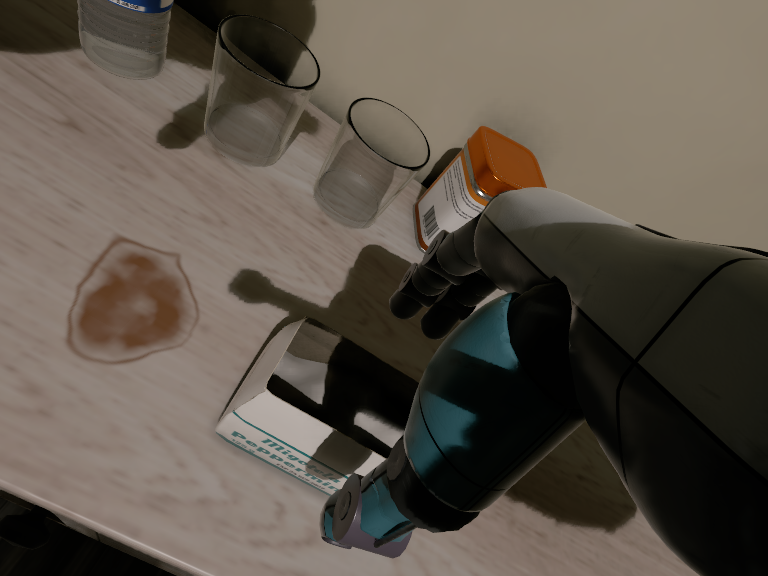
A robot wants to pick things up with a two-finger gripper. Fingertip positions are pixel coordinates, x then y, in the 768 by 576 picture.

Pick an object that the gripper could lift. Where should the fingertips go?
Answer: [[205, 55], [312, 108]]

